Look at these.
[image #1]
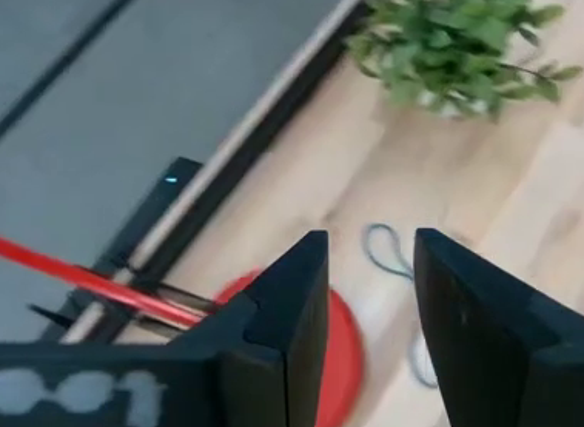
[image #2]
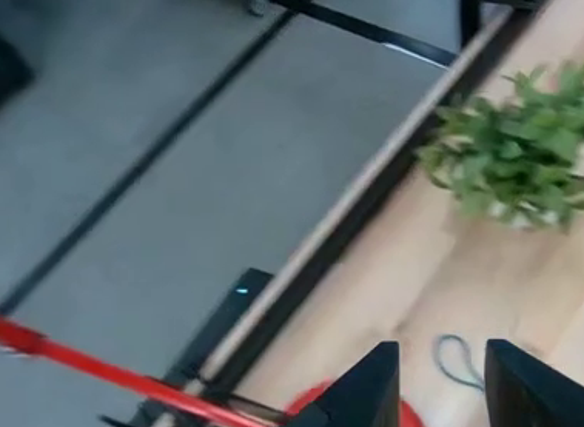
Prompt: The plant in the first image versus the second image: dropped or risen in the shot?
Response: Risen

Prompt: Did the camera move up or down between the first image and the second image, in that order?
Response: Up

